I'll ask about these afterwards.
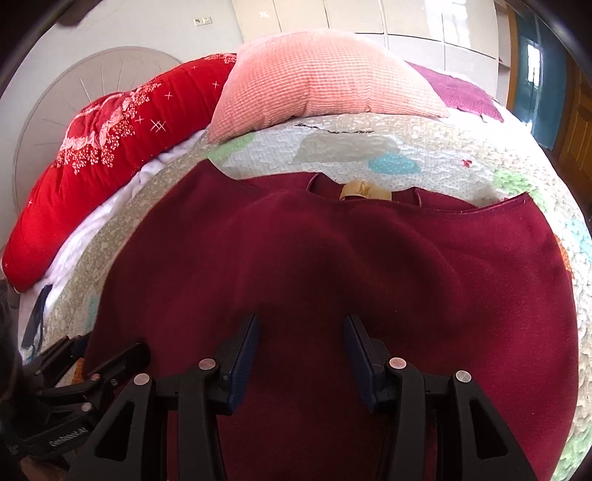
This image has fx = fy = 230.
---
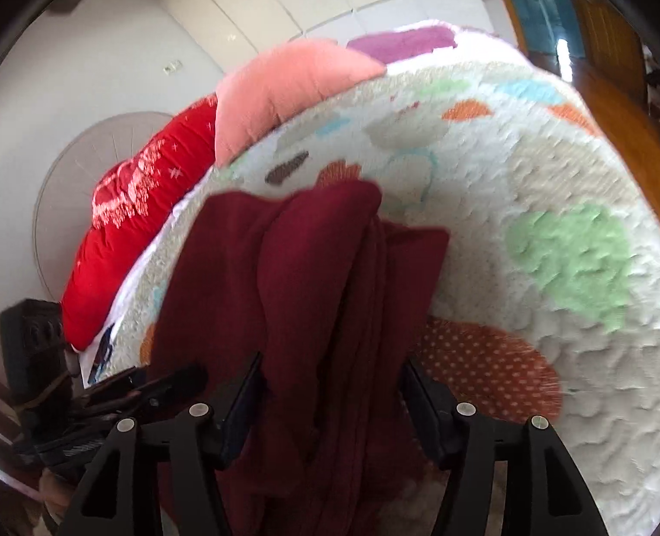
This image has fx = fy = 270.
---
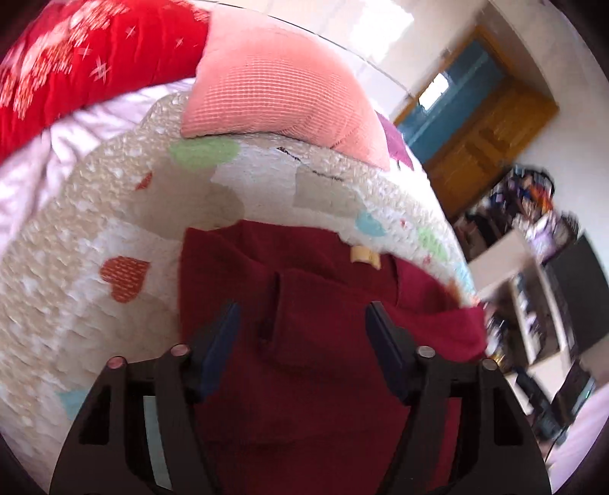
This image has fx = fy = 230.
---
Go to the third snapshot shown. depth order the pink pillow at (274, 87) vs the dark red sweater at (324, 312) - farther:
pink pillow
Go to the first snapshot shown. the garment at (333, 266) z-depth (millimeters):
129
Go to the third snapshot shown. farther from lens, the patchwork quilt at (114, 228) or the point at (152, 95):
point at (152, 95)
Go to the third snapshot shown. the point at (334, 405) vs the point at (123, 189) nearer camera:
point at (334, 405)
